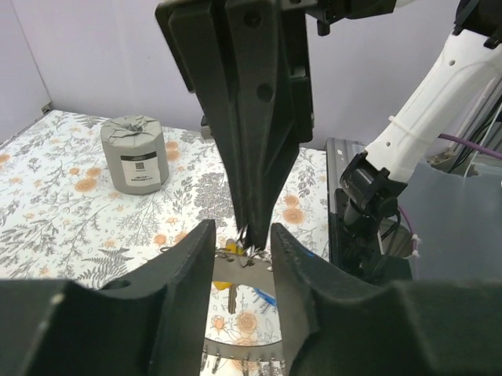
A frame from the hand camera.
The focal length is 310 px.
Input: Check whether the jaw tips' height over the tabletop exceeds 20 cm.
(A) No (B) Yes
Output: (B) Yes
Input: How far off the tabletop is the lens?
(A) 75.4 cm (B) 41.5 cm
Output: (B) 41.5 cm
